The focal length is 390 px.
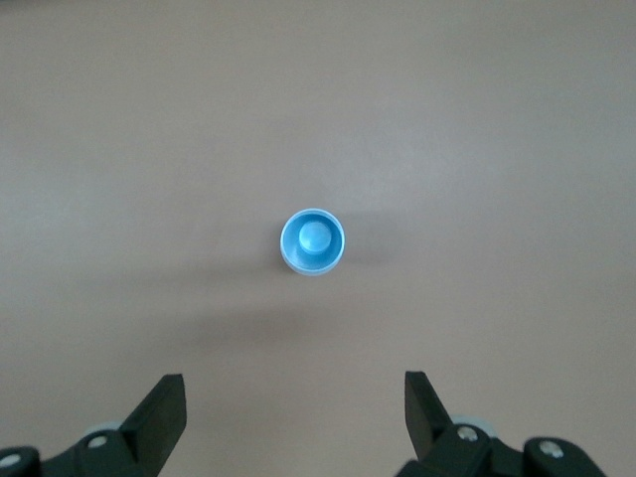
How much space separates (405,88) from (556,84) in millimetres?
219

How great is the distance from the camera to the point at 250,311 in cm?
58.6

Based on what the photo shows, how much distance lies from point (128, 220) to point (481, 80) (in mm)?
564

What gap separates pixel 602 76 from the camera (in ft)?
1.80

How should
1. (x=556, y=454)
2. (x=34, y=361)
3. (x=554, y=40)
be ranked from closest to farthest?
1. (x=556, y=454)
2. (x=554, y=40)
3. (x=34, y=361)

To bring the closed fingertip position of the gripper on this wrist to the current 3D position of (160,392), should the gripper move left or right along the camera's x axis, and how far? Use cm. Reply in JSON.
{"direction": "left", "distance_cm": 4.5}

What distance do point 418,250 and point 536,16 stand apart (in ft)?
1.23

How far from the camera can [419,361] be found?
58.3cm

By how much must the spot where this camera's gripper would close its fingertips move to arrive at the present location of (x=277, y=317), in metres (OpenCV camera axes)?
(-0.054, 0.058, 0.422)

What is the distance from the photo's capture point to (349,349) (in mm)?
585

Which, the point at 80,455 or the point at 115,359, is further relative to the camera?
the point at 115,359

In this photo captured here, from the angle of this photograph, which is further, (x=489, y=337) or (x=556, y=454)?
(x=489, y=337)

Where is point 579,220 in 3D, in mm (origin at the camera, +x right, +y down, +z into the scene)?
(384, -29, 564)

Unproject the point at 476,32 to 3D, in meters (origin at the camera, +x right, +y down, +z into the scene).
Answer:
(0.226, -0.301, 0.551)

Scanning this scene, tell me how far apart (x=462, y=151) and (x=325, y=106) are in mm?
212

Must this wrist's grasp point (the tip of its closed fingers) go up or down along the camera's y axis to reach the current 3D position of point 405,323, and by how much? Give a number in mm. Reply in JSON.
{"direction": "down", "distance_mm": 66}

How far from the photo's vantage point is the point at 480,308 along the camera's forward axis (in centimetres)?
57.6

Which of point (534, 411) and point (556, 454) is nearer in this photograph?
point (556, 454)

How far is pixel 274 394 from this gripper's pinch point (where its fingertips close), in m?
0.47

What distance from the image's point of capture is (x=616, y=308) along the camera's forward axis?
570mm

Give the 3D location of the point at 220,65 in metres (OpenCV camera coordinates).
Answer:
(-0.148, -0.258, 0.565)

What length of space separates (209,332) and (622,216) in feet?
2.11

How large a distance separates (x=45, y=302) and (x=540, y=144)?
0.79 m

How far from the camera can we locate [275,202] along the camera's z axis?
1.887ft

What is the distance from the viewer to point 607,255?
566 millimetres

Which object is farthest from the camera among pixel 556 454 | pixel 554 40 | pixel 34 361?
pixel 34 361

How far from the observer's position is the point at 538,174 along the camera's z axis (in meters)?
0.56
